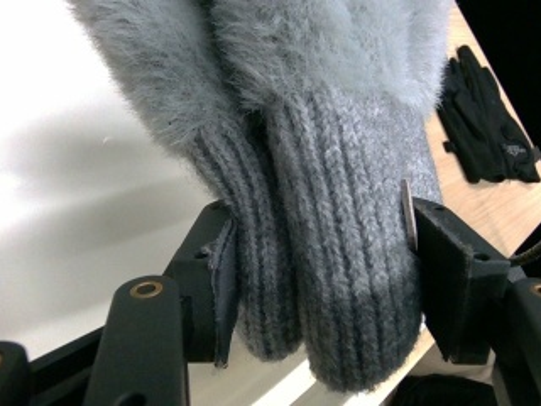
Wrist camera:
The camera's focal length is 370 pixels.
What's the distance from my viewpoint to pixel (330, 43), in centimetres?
7.8 centimetres.
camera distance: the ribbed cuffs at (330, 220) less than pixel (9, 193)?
Yes.
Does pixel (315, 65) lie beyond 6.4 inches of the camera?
No.
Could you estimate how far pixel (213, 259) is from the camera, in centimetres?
7.3 centimetres.
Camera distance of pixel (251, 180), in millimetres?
87 millimetres.
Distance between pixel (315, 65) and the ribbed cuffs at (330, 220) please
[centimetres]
3.3 centimetres.
